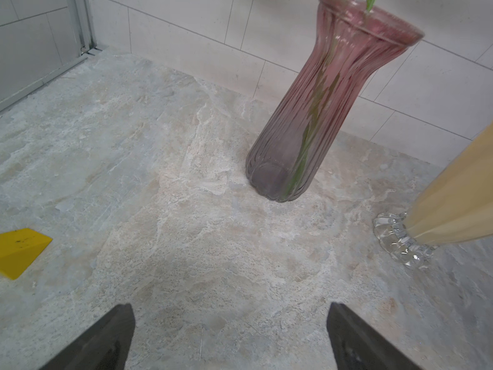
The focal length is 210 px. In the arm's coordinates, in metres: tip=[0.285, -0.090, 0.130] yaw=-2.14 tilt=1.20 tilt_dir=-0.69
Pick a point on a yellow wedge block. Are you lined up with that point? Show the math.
Yellow wedge block: at (7, 251)
Spot straight below the gripper: (194, 345)
Gap right in the image ≈ -0.159 m
Gap up in the image ≈ 0.052 m
Image right, in the arm's axes = (cos(yaw), sin(yaw)) = (cos(-2.14), sin(-2.14)) = (-0.539, -0.842)
Image up, in the arm's axes = (-sin(yaw), cos(yaw)) = (0.842, -0.539)
Move = gap right × image right + gap up × image up = -0.159 × (-0.539, -0.842) + 0.052 × (0.842, -0.539) = (0.129, 0.106) m
Target = tip + move = (0.285, -0.090) + (0.129, 0.106) = (0.414, 0.016) m
Distance to move = √(0.129² + 0.106²) = 0.167 m
Lined up (within 0.02 m)? 0.167 ≥ 0.02, so no
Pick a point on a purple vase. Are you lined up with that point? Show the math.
Purple vase: at (362, 38)
Spot straight below the gripper: (194, 345)
Gap right in the image ≈ 0.097 m
Gap up in the image ≈ 0.189 m
Image right, in the arm's axes = (cos(yaw), sin(yaw)) = (cos(-2.14), sin(-2.14)) = (-0.539, -0.842)
Image up, in the arm's axes = (-sin(yaw), cos(yaw)) = (0.842, -0.539)
Move = gap right × image right + gap up × image up = 0.097 × (-0.539, -0.842) + 0.189 × (0.842, -0.539) = (0.107, -0.184) m
Target = tip + move = (0.285, -0.090) + (0.107, -0.184) = (0.392, -0.274) m
Distance to move = √(0.107² + (-0.184)²) = 0.213 m
Lined up (within 0.02 m)? 0.213 ≥ 0.02, so no
